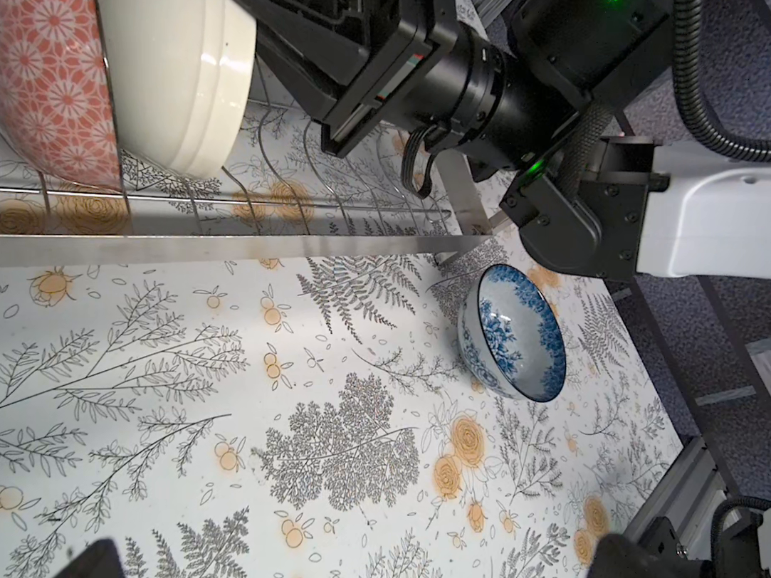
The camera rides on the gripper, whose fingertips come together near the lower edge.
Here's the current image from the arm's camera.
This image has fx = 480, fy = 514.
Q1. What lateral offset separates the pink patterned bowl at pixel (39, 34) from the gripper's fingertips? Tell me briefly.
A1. 12 centimeters left, more or less.

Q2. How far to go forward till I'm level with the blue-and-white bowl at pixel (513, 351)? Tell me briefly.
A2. About 32 centimeters.

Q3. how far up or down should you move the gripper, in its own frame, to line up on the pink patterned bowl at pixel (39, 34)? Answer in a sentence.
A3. I'd say 9 centimeters up.

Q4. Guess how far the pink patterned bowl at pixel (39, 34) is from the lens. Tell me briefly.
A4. 18 centimeters.

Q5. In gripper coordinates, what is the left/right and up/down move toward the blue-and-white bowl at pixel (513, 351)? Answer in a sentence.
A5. You'd move 16 centimeters right and 17 centimeters down.

